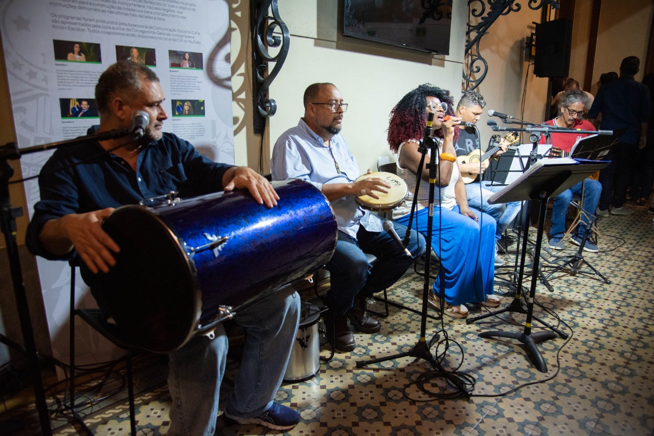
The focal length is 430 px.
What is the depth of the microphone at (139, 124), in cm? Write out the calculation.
Edges: (141, 110), (139, 137)
Actual size across the line of sight ≈ 7.6 cm
Size in the image = √((141 - 139)² + (137 - 110)²) = 27 px
Distance from the camera = focal length · actual size / size in the image = 430 · 7.6 / 27 = 121.0 cm
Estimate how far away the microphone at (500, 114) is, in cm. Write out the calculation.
Edges: (487, 112), (515, 118)
Actual size across the line of sight ≈ 18.2 cm
Size in the image = √((515 - 487)² + (118 - 112)²) = 29 px
Distance from the camera = focal length · actual size / size in the image = 430 · 18.2 / 29 = 269.9 cm
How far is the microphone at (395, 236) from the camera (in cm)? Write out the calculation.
Edges: (385, 219), (407, 256)
Actual size across the line of sight ≈ 23.4 cm
Size in the image = √((407 - 385)² + (256 - 219)²) = 43 px
Distance from the camera = focal length · actual size / size in the image = 430 · 23.4 / 43 = 234.0 cm
